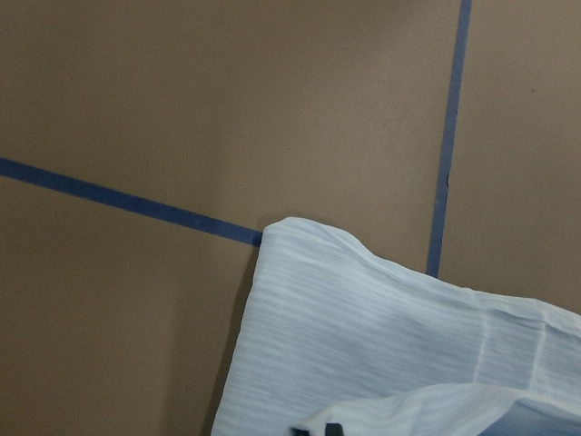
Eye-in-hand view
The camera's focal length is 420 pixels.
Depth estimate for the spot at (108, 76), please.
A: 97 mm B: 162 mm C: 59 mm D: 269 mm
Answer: D: 269 mm
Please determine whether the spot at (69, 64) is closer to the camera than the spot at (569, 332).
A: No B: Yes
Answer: B: Yes
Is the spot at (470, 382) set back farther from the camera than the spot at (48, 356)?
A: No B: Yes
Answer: B: Yes
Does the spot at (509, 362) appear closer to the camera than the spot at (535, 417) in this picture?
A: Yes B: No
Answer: B: No
